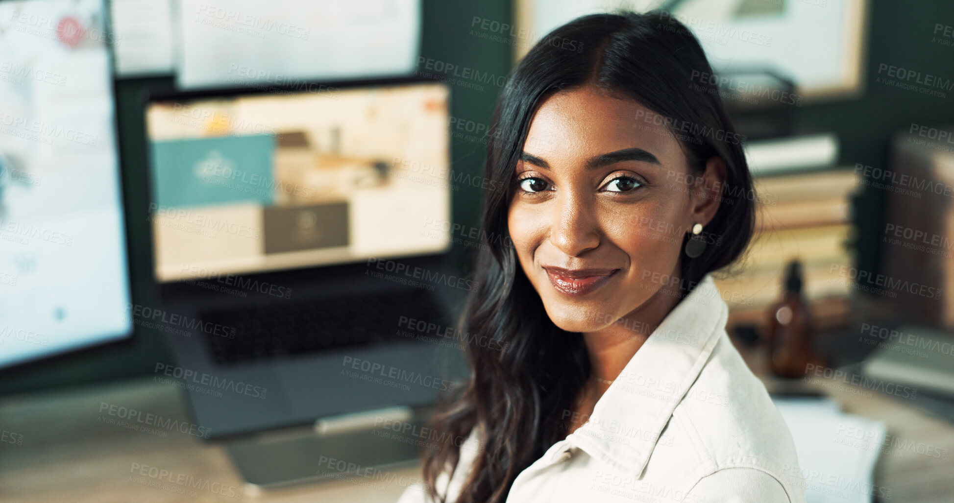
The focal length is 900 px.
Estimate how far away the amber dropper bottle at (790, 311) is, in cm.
133.0
